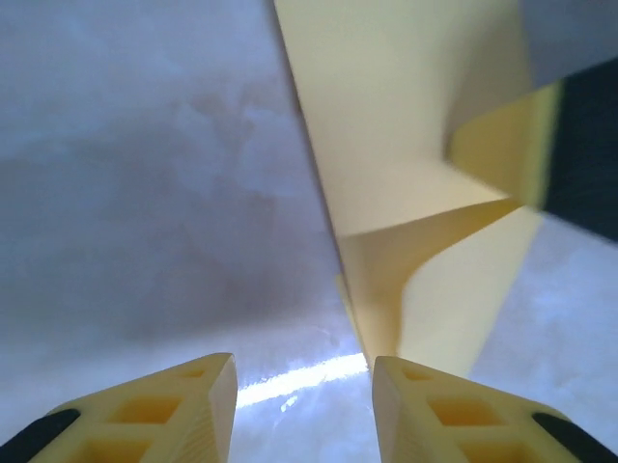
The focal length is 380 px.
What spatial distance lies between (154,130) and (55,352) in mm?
79

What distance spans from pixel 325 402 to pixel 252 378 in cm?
3.0

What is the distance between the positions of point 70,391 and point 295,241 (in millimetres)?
90

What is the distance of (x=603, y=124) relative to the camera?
9.6cm

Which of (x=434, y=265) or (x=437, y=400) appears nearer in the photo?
(x=437, y=400)

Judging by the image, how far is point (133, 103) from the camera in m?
0.121

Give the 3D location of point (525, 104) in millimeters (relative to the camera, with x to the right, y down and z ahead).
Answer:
(64, -37, 107)

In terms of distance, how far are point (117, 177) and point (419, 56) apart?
0.115 m

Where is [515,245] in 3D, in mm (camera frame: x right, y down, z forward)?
(87, 4, 154)

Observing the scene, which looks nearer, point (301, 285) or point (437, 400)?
point (437, 400)

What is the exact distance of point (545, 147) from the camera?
0.104 metres

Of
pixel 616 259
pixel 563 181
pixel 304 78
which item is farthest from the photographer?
pixel 616 259

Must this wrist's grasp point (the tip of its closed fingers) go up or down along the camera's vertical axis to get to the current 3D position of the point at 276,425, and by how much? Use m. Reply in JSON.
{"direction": "down", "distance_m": 0.036}

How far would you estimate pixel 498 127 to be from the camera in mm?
117

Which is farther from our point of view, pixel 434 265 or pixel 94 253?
pixel 434 265

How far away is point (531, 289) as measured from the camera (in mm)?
158

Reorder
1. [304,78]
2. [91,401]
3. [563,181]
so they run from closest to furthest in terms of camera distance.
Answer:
[91,401], [563,181], [304,78]

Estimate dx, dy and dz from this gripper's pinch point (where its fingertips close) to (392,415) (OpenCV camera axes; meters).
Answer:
(0.017, 0.002, -0.017)

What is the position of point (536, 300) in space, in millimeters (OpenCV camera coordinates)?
(99, 28, 159)

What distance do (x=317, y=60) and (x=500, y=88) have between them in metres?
0.074

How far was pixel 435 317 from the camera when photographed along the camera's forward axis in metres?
0.149

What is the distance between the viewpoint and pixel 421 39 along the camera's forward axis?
139 millimetres

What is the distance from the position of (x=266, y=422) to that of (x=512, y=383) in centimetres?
10.4

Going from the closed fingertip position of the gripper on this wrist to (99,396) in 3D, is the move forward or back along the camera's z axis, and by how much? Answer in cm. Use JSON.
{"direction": "back", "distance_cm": 2.5}

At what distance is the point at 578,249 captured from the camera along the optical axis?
6.34 inches

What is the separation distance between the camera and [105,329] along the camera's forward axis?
12.5 centimetres

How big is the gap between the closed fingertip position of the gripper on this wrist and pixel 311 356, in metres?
0.048
